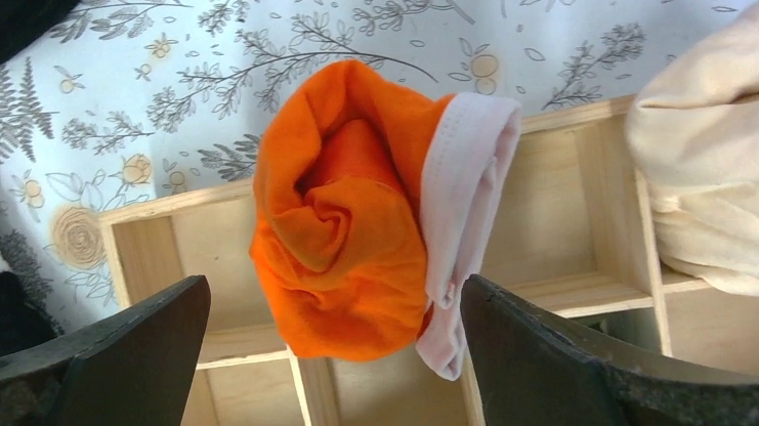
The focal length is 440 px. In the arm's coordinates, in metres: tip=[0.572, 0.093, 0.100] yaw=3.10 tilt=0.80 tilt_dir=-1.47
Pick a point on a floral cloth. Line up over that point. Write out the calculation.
Floral cloth: pixel (127, 110)
Going straight down, the gripper lands at: (332, 284)
Offset right in the picture ≈ -0.134 m
Offset up in the picture ≈ 0.079 m
Picture right, in the arm's axes = (cos(yaw), sin(yaw)) = (cos(3.10), sin(3.10)) = (-0.999, 0.042)
Picture up, in the arm's axes = (-sin(yaw), cos(yaw)) = (-0.042, -0.999)
Move = offset right × picture right + offset up × picture up = -0.134 × (-0.999, 0.042) + 0.079 × (-0.042, -0.999) = (0.131, -0.085) m
Goal = tip + move = (0.572, 0.093) + (0.131, -0.085) = (0.703, 0.008) m
Length of the move = √(0.131² + (-0.085)²) = 0.156 m
Lined up before moving (within 0.02 m)? 0.156 ≥ 0.02, so no
